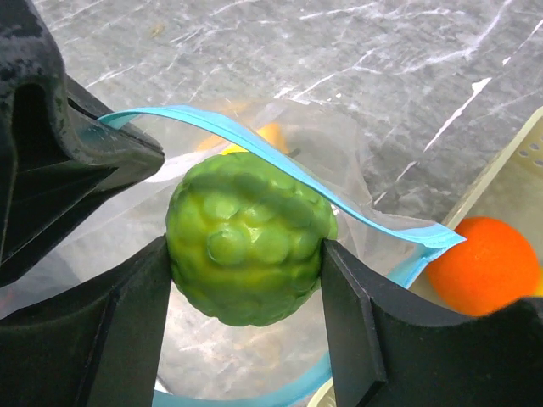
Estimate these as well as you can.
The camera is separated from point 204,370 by 0.34 m.
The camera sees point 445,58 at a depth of 0.37 m.
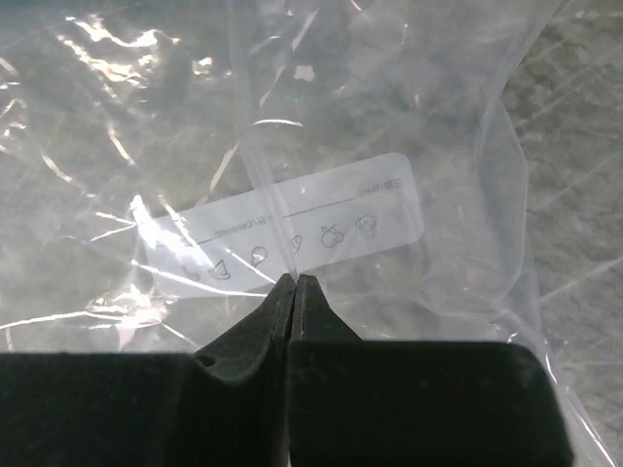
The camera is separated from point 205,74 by 0.17 m.
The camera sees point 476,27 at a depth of 0.16 m.
